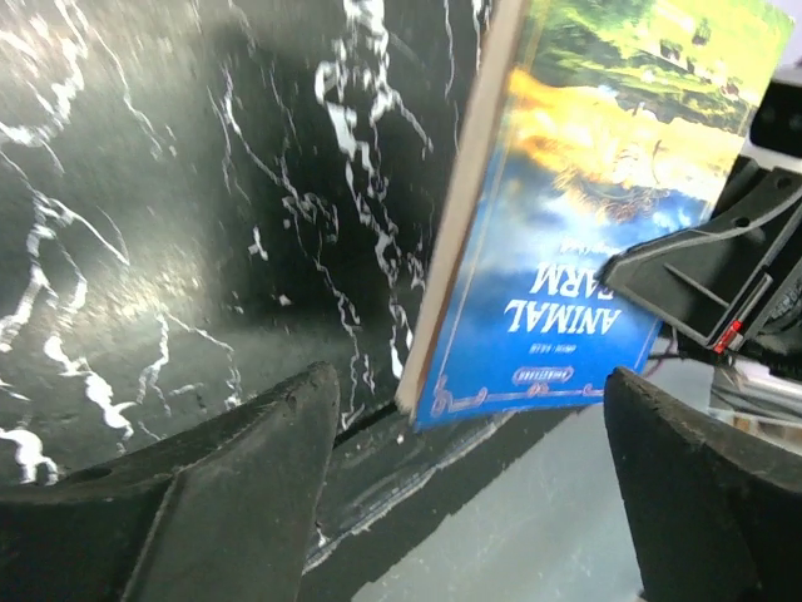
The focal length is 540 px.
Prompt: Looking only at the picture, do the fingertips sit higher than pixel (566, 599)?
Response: Yes

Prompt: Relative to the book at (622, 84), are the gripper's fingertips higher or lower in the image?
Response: Lower

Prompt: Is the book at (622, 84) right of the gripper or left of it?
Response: Right

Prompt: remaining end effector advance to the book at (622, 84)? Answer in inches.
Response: 5.0 in

